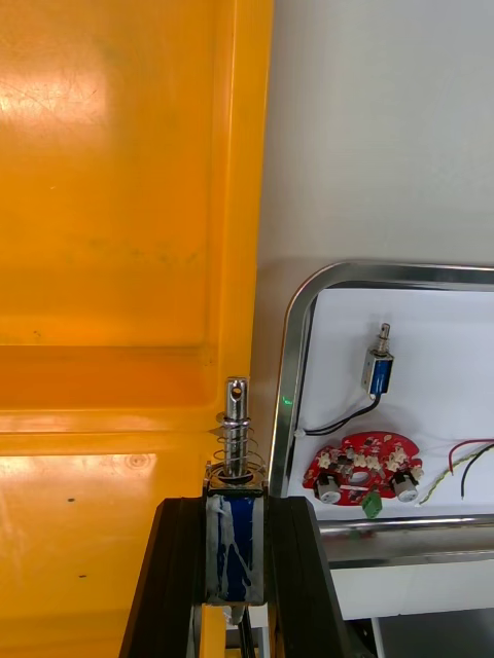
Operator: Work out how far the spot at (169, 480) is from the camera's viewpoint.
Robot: 0.313 meters.
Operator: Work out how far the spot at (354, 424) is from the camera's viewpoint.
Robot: 0.311 meters.
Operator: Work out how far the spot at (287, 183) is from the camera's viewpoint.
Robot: 0.243 meters.
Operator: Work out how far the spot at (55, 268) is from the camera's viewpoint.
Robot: 0.245 meters.
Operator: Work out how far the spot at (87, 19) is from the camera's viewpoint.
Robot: 0.201 meters.
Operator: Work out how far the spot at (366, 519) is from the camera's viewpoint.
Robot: 0.351 meters.
